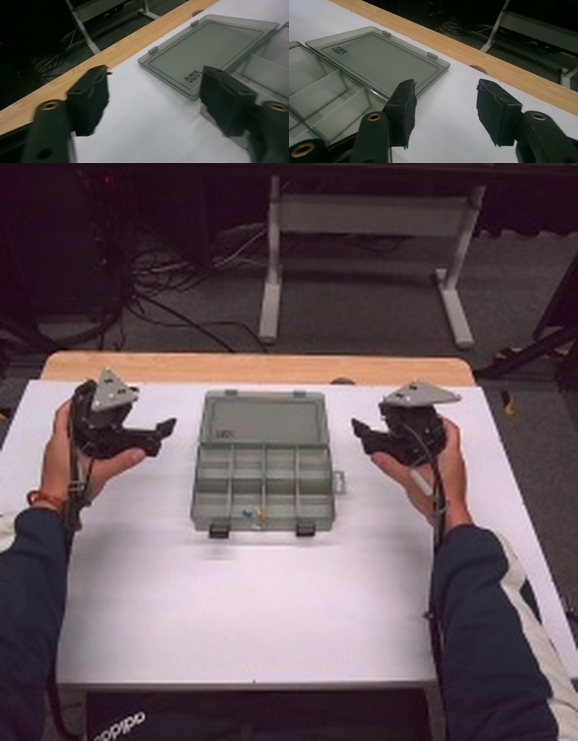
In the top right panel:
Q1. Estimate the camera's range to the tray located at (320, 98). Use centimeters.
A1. 18.5 cm

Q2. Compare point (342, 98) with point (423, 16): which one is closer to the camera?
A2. point (342, 98)

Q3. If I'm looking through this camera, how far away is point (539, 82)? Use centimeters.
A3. 31.2 cm

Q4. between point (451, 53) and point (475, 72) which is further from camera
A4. point (451, 53)

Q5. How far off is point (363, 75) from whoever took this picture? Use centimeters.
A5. 23.2 cm

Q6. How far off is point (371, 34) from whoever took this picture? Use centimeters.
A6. 31.2 cm

